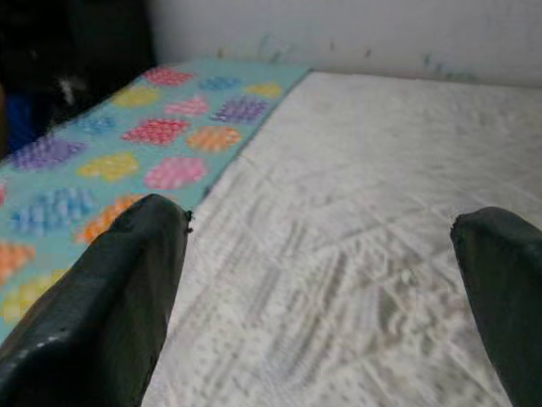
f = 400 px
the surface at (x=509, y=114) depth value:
1012 mm
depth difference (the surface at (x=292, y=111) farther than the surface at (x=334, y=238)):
438 mm
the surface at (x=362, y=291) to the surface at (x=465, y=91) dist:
881 mm
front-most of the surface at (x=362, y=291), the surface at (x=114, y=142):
the surface at (x=362, y=291)
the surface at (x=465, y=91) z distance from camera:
1158 mm
